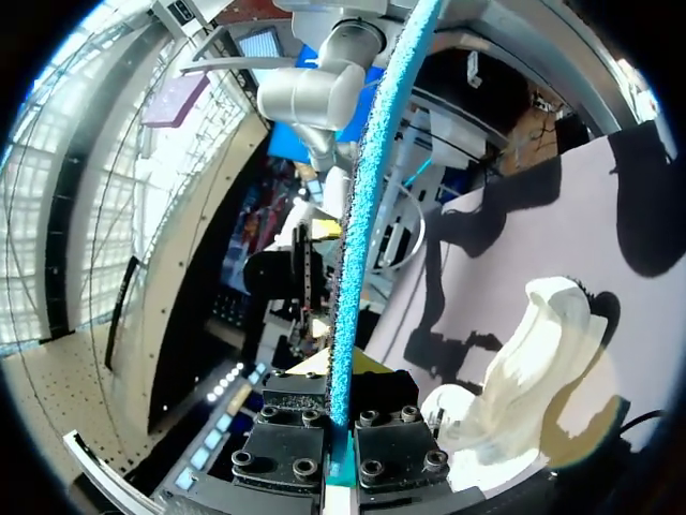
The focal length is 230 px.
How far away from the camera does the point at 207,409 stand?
407.3 centimetres

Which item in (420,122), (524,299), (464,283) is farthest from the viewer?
(420,122)

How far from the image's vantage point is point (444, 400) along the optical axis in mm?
178

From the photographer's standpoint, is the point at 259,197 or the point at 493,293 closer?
the point at 493,293

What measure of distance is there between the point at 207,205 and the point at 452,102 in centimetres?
515.7

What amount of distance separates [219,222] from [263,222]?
3.702 ft

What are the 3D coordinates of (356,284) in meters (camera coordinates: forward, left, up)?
(0.060, -0.004, -0.006)

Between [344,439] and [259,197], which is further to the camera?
[259,197]

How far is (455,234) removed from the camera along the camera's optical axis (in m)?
0.61

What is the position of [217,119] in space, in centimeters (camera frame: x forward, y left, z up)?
(381.7, 280.5, 323.5)

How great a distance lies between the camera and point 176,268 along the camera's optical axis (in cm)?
414.6

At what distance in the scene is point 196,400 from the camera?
13.462ft

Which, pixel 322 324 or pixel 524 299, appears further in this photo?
pixel 524 299

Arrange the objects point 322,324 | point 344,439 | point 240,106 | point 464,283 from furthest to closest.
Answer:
point 240,106, point 464,283, point 322,324, point 344,439

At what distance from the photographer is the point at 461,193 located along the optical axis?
6.667 ft

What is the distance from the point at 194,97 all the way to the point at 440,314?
2434 millimetres

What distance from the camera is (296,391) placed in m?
0.07

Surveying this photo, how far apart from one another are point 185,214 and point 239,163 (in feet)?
5.80

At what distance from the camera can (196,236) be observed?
4417 millimetres

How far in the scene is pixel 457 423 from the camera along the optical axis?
0.17 meters

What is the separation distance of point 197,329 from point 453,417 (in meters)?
6.02

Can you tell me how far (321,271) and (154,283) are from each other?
5.51 metres

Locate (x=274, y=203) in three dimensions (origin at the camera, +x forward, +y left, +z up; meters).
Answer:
(5.346, 1.642, 1.474)
